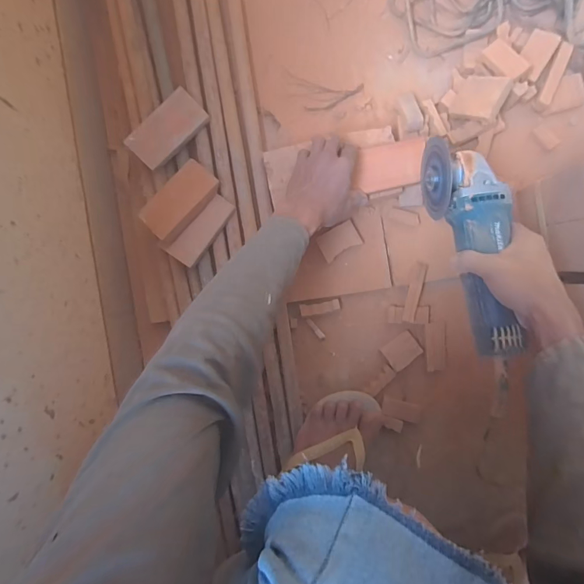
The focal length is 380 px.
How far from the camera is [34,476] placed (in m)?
0.38

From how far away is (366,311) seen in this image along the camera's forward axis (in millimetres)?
609

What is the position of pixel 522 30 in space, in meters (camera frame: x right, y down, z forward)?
(0.336, -0.380, 0.553)

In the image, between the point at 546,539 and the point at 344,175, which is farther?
the point at 344,175

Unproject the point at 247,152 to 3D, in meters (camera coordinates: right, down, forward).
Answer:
(-0.069, -0.216, 0.591)

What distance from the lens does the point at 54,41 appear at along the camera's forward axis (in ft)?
1.69

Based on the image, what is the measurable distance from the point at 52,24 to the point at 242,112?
0.27 meters

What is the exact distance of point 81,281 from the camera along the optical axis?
0.50m

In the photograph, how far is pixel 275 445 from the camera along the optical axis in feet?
1.95

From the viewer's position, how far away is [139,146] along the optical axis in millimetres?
556

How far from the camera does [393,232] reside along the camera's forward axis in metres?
0.60

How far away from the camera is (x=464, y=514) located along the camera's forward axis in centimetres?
58.9

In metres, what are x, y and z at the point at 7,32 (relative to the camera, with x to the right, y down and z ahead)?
(-0.320, -0.292, 0.429)

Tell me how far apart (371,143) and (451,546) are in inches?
19.45

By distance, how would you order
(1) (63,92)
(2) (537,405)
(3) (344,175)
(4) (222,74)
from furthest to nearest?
1. (4) (222,74)
2. (1) (63,92)
3. (3) (344,175)
4. (2) (537,405)

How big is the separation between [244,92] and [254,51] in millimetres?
72

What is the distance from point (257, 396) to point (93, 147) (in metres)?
0.46

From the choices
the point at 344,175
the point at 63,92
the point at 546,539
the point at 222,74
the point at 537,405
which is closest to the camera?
the point at 546,539

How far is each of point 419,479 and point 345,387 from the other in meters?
0.19

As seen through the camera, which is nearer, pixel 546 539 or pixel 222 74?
pixel 546 539

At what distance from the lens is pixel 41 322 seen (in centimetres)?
42.2

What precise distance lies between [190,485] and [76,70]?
604mm
